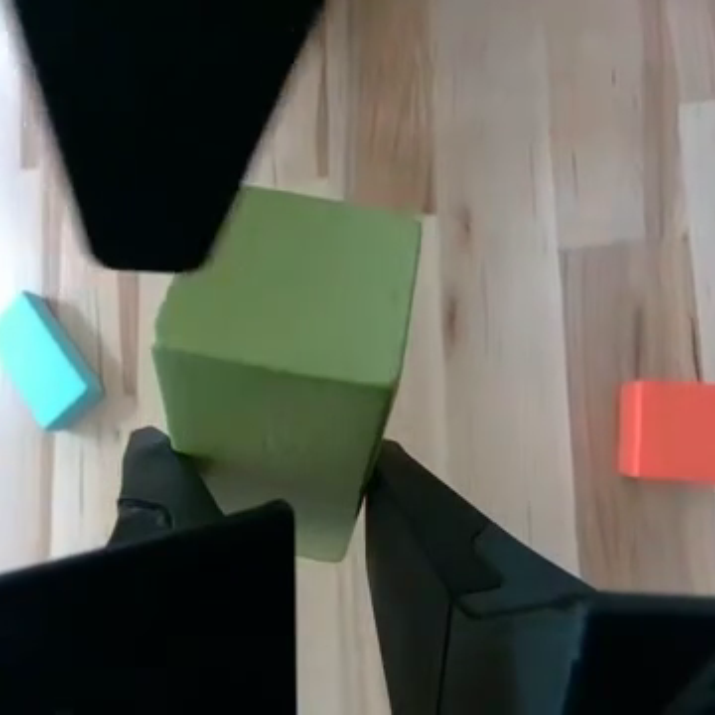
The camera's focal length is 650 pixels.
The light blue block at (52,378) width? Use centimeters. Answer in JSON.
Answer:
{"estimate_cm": 3.2}
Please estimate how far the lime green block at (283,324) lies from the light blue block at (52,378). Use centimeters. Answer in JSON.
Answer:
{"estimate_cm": 23.1}
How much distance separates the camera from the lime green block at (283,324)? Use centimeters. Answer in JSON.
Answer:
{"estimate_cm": 7.7}
